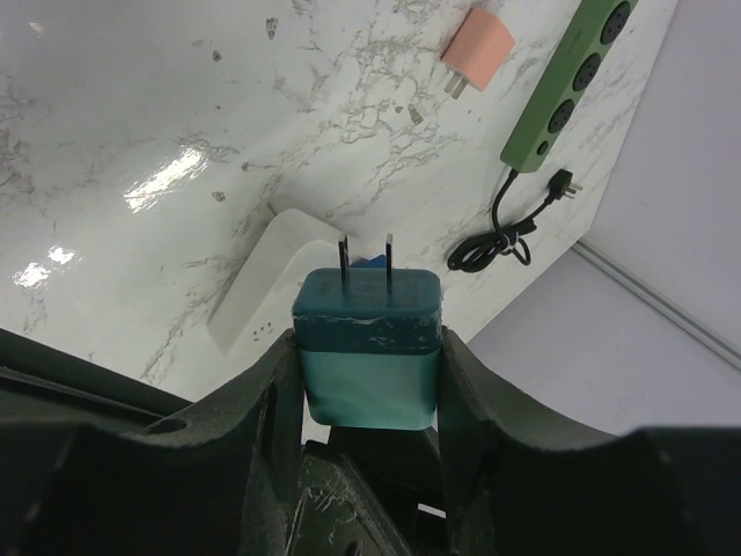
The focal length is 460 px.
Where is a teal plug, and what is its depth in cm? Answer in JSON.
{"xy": [366, 323], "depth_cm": 12.0}
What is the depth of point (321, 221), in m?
0.340
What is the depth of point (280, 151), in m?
0.297
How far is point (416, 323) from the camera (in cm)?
11.8
